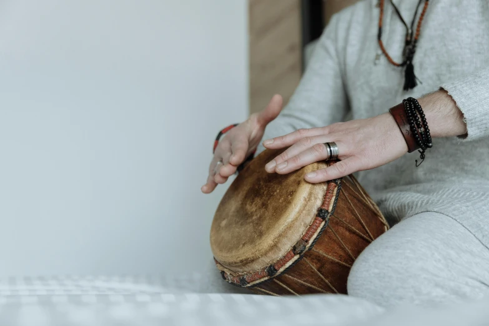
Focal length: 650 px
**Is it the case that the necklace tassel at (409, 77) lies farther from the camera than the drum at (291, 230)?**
yes

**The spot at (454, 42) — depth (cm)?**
96.1

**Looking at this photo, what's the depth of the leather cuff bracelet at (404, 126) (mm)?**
841

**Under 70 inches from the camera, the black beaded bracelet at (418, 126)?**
yes

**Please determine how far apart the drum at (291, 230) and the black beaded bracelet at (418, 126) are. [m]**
0.211

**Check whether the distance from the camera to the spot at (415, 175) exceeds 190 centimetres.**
no

